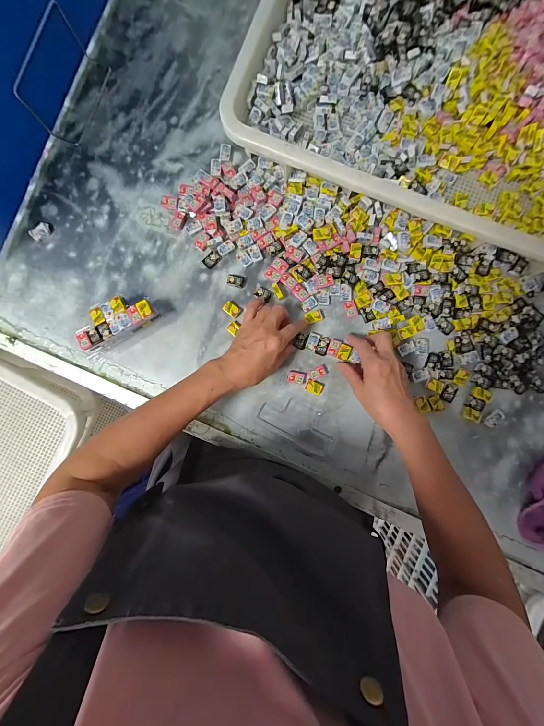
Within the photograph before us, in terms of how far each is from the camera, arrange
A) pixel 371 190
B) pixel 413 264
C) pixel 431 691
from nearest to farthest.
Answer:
1. pixel 431 691
2. pixel 371 190
3. pixel 413 264

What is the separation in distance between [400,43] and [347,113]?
0.105 metres

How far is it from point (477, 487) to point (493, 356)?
0.206 m

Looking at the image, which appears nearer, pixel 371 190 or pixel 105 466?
pixel 105 466

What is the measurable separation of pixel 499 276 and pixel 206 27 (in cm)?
64.0

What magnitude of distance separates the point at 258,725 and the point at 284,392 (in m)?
0.319

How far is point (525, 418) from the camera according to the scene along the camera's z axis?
42.1cm

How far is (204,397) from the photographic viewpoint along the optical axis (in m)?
0.335

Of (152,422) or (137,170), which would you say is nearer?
(152,422)

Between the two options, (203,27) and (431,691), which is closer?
(431,691)

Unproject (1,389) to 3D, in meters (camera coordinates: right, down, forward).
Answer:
(-0.514, 0.050, 0.508)

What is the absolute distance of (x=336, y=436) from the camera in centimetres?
42.3

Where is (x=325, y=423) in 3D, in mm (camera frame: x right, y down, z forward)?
(86, 96, 424)

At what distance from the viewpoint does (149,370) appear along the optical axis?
0.435 m

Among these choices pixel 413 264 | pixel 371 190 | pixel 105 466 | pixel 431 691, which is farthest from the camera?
pixel 413 264

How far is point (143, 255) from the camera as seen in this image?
442 millimetres

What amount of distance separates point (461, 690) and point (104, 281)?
608 millimetres

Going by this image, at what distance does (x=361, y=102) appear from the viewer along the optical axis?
40.8cm

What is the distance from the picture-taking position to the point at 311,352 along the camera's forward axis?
1.411 ft

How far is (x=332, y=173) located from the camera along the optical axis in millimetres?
382

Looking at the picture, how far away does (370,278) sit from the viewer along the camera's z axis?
416 millimetres

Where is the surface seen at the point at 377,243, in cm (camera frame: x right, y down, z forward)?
(16.3, -18.5, 41.2)

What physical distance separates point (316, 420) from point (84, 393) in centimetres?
41.0
